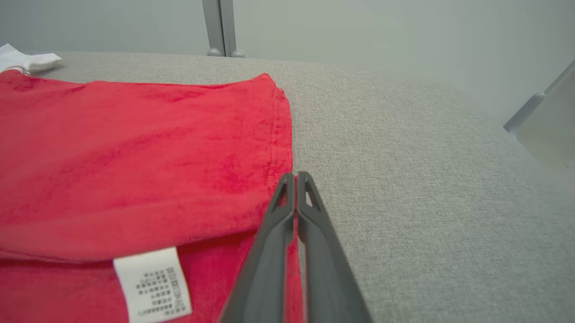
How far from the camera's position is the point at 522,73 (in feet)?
2.083

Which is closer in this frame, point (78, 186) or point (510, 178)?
point (78, 186)

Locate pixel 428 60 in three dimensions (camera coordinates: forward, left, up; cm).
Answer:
(62.7, -40.6, 29.0)

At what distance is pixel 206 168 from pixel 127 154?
0.187ft

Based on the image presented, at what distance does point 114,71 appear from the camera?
9.74 inches

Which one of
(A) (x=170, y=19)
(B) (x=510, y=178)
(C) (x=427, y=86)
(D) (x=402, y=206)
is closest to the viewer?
(D) (x=402, y=206)

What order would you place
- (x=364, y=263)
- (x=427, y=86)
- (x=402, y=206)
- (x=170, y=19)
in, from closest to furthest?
(x=364, y=263), (x=402, y=206), (x=427, y=86), (x=170, y=19)

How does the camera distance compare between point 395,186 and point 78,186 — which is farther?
point 395,186

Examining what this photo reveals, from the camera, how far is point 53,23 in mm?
542

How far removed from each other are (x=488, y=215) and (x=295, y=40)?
580 millimetres

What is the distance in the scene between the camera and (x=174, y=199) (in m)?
0.130

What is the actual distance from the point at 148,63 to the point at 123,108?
0.123 m

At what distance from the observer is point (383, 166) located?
0.185 meters

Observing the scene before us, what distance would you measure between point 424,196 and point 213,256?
0.513 ft

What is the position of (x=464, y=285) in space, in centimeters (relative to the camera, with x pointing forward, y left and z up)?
(13.0, -10.7, -7.6)

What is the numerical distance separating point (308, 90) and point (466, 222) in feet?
0.628

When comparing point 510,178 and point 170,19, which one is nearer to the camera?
point 510,178

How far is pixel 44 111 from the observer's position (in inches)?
6.87

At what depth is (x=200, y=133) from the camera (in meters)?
0.175

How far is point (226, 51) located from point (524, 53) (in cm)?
84.7

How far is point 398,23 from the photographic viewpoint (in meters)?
0.557

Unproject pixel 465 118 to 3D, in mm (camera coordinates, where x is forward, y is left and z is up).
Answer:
(260, -213, 51)

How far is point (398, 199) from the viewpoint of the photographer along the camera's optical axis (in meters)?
0.165
